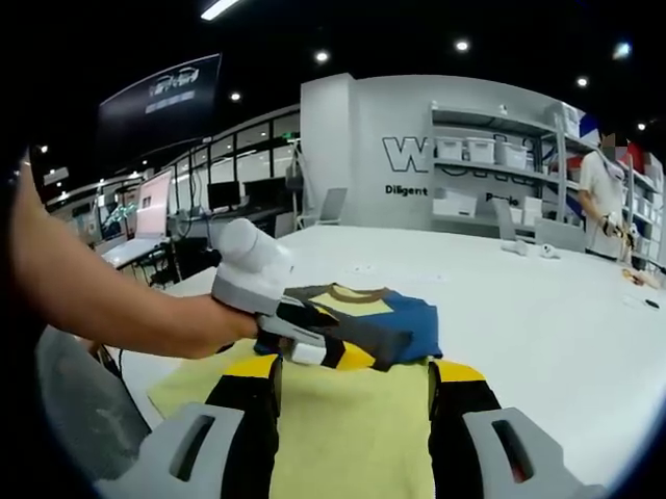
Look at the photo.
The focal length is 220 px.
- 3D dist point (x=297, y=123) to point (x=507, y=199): 11.2 feet
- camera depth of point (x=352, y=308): 1.4 feet
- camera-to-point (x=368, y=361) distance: 0.7 feet
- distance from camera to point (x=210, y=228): 7.2 feet
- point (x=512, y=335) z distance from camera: 1.0 feet
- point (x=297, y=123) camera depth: 10.5 feet
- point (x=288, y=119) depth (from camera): 10.5 feet
